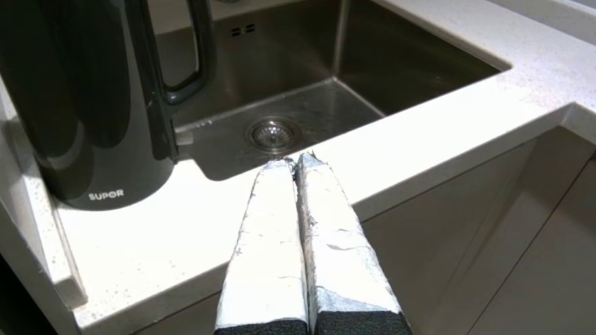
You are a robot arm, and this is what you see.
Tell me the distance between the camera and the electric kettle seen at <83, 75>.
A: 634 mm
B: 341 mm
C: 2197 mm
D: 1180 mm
B
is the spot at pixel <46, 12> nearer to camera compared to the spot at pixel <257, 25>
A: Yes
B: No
A
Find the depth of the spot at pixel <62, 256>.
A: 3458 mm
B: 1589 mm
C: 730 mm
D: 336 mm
D
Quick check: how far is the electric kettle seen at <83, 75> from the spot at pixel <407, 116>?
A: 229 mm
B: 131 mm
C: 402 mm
C
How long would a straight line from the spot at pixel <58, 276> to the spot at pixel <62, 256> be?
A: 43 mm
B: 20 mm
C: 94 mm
B
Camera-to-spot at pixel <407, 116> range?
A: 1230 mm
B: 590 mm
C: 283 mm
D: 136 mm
B
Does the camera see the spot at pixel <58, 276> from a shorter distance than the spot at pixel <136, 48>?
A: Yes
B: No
A
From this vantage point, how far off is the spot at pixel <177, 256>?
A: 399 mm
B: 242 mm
A
